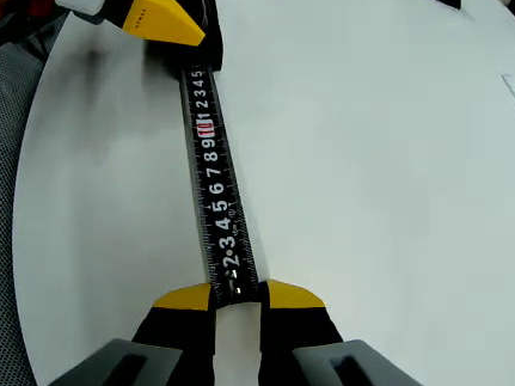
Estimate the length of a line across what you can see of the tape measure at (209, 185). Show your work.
Real size ≈ 2.2 cm
Endpoints: (193, 189), (235, 180)
Size in pixels = √((235 − 193)² + (189 − 180)²) = 43 px
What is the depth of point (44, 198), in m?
0.15
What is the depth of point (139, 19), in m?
0.13
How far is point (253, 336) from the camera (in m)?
0.11
